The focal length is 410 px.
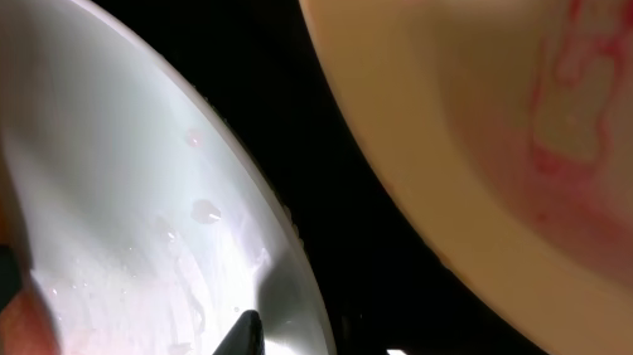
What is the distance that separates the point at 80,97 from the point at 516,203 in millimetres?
91

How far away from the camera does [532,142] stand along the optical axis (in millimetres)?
64

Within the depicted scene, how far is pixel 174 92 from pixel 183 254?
0.039 m

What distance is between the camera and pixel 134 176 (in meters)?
0.093

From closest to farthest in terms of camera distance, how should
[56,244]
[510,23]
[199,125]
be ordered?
[510,23] → [199,125] → [56,244]

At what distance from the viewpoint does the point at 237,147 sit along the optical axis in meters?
0.080

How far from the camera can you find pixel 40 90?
0.304ft

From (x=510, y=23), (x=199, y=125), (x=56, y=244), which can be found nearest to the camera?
(x=510, y=23)

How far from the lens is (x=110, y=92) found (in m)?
0.087

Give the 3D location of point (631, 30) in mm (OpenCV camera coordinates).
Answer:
(42, -19, 58)

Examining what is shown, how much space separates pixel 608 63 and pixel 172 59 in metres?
0.073

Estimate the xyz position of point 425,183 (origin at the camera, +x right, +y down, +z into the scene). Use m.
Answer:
(0.015, 0.001, 0.059)

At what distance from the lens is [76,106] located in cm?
9.1

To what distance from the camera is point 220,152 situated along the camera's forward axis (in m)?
0.080

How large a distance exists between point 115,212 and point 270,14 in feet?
0.200

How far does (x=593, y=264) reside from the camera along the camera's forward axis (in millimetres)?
64

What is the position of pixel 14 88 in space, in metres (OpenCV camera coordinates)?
(-0.074, -0.022, 0.095)

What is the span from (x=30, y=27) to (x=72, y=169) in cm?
3.4

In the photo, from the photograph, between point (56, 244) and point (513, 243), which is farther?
point (56, 244)

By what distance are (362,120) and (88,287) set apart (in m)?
0.097

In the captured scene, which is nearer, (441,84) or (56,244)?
(441,84)

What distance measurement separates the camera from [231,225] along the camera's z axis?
0.086 metres
